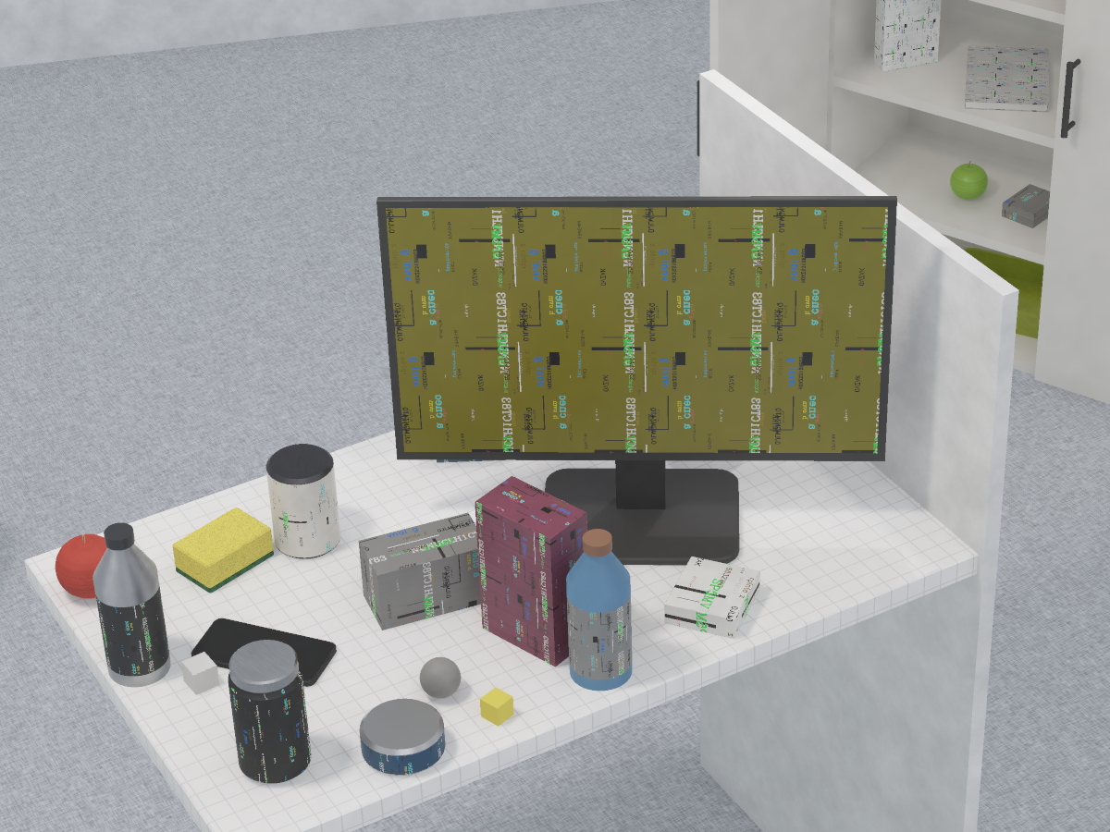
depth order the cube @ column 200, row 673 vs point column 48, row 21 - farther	point column 48, row 21
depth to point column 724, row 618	2.9 metres
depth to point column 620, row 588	2.8 metres
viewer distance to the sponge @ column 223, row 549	3.0 metres
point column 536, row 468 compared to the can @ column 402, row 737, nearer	the can @ column 402, row 737
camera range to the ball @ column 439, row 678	2.8 metres
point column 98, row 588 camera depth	2.8 metres
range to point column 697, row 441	3.0 metres
